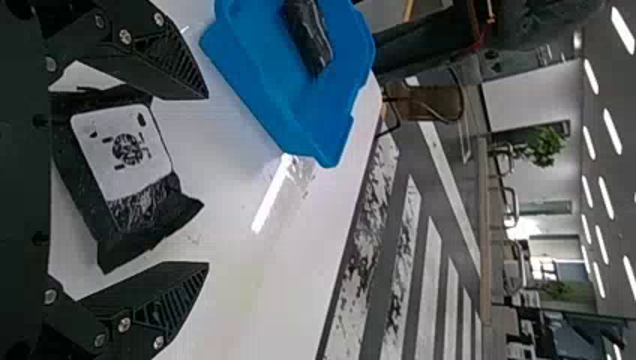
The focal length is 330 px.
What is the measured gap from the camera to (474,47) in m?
1.306

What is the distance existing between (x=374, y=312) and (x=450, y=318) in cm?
221.3

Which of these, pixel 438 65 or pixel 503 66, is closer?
pixel 438 65

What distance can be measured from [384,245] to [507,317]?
15.561 feet

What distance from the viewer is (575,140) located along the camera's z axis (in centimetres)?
847.4

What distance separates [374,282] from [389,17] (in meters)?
2.677

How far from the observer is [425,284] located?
3360 millimetres

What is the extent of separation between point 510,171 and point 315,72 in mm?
10277

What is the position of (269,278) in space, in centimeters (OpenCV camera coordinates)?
(-6.8, 12.6, 41.0)

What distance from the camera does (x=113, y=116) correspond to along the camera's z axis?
26.7cm

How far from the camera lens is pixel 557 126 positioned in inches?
352.77

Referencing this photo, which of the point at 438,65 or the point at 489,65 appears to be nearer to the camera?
the point at 438,65

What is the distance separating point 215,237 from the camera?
0.348 m

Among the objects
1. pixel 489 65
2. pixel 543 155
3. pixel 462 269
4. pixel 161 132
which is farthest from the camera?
pixel 489 65

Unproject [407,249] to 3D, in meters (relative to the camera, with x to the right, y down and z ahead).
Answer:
(0.784, 0.666, 3.035)

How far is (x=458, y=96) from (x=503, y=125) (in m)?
8.927

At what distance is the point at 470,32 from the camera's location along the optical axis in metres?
1.289

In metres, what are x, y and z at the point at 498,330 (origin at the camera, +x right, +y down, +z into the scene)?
(3.234, 2.809, 5.948)

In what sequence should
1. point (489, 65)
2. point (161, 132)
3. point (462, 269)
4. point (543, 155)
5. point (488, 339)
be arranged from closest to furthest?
point (161, 132)
point (462, 269)
point (488, 339)
point (543, 155)
point (489, 65)

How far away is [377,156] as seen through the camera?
8.871ft

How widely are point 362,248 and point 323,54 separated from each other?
6.243 feet

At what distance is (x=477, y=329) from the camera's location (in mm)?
5409

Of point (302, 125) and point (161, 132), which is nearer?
point (161, 132)
